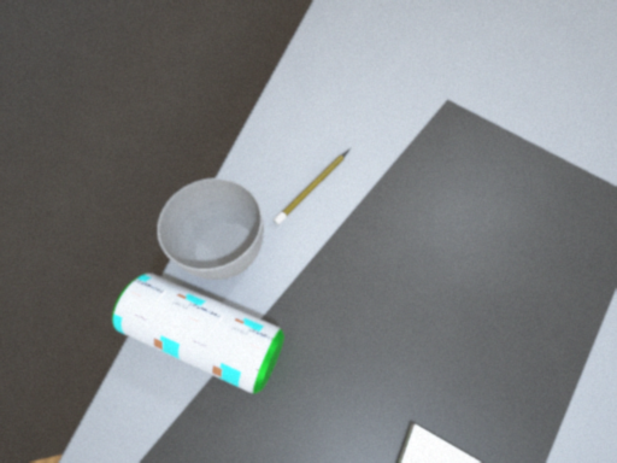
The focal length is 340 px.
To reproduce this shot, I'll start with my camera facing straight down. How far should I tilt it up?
26 degrees.
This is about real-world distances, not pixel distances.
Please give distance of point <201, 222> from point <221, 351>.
14 centimeters.
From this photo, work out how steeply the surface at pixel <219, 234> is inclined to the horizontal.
0 degrees.
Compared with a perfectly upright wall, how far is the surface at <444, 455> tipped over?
90 degrees.
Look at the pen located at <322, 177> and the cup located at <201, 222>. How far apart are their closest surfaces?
2 centimeters.
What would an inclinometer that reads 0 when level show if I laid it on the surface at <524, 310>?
0 degrees.
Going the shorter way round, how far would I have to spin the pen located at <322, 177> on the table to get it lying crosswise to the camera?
50 degrees.
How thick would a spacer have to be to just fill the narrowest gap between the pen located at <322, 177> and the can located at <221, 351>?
10 centimeters.
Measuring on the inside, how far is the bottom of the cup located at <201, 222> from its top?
6 centimeters.
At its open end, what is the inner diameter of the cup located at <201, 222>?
9 centimeters.
